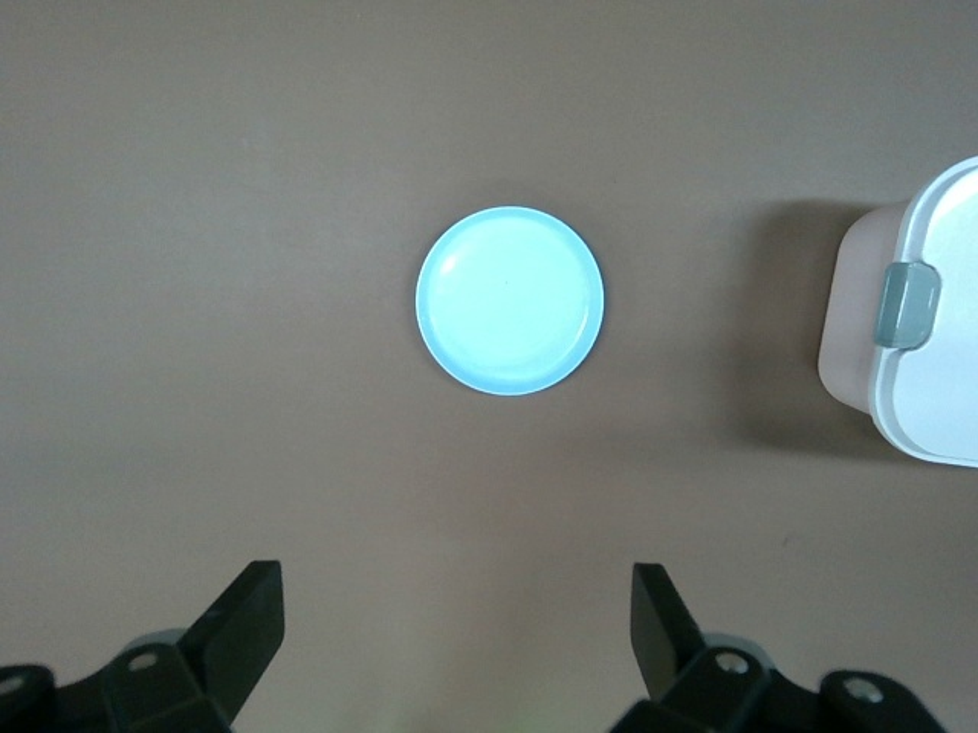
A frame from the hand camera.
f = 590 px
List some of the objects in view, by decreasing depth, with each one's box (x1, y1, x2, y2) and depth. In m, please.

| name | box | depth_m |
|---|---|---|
| light blue round lid | [416, 206, 604, 396] | 0.600 |
| white plastic food container | [819, 157, 978, 467] | 0.451 |

